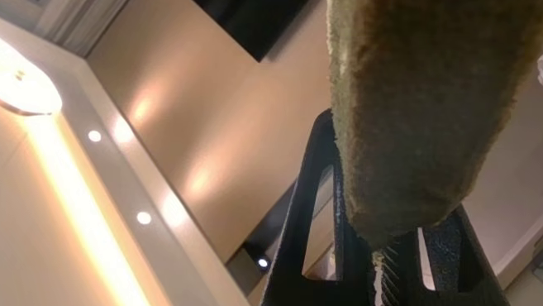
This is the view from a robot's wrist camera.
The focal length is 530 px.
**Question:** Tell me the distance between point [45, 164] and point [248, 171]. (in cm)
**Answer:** 130.1

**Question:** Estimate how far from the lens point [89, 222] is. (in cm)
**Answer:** 336.4

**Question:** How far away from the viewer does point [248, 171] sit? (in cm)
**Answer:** 357.7

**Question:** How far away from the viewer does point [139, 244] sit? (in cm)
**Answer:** 339.9

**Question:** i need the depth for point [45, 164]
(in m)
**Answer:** 3.550

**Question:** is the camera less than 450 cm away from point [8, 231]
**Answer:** yes

